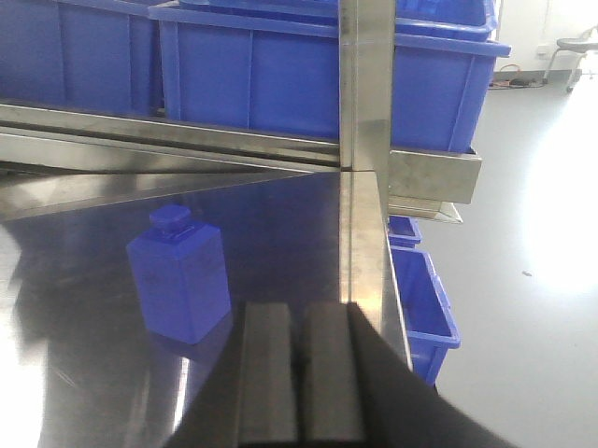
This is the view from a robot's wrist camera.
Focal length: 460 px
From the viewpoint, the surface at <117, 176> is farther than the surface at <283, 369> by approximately 534 mm.
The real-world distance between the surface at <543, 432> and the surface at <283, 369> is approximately 1506 mm.
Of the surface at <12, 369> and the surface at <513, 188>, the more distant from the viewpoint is the surface at <513, 188>.
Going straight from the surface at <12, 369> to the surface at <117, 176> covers 366 mm.
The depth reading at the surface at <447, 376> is 1479 mm.
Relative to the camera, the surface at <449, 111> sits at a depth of 634 mm.
